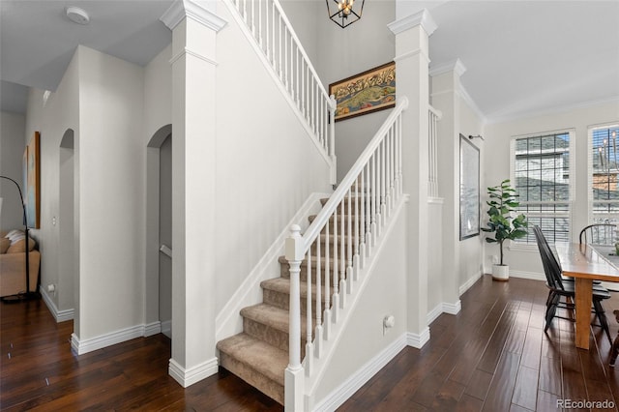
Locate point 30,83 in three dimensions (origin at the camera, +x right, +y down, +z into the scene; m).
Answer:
(-3.11, -1.36, 3.32)

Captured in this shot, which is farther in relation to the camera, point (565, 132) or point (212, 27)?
point (565, 132)

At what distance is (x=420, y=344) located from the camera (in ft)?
8.71

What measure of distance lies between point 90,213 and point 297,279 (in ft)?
7.24

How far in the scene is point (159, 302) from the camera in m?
3.09

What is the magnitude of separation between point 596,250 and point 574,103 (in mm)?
2658

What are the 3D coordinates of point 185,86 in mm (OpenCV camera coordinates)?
(-895, -860, 2141)

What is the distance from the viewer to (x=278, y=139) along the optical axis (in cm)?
289

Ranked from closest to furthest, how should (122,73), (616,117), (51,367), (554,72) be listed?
(51,367)
(122,73)
(554,72)
(616,117)

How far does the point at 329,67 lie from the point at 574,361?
4443mm

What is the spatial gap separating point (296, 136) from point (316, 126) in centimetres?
41

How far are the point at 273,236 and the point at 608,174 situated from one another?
534 cm

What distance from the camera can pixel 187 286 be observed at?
84.1 inches

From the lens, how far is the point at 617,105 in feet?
14.8

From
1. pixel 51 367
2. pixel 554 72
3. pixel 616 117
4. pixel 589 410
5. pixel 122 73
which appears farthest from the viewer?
pixel 616 117

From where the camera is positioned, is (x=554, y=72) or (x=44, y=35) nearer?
(x=44, y=35)

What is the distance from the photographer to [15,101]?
5617 millimetres

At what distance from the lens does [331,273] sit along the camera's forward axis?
244 cm

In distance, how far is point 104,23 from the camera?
234 centimetres

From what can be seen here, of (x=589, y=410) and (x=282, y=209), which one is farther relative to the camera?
(x=282, y=209)

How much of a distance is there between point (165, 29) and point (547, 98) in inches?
208

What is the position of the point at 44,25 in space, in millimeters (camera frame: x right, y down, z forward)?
(-2089, -1419, 2340)

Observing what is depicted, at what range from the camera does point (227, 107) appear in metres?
2.45
